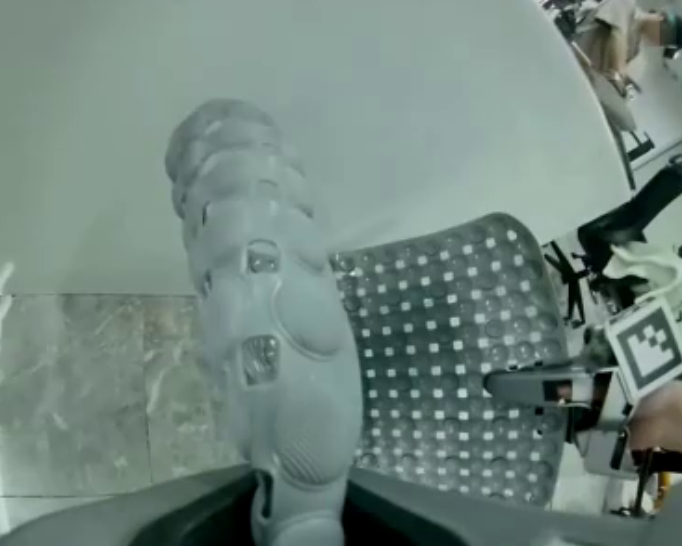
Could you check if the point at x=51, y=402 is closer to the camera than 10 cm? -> no
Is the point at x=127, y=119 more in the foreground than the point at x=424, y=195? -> yes
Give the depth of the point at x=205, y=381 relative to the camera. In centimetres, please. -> 42.1
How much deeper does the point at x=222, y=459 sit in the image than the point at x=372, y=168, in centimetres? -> 6.8
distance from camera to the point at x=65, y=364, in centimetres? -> 30.5
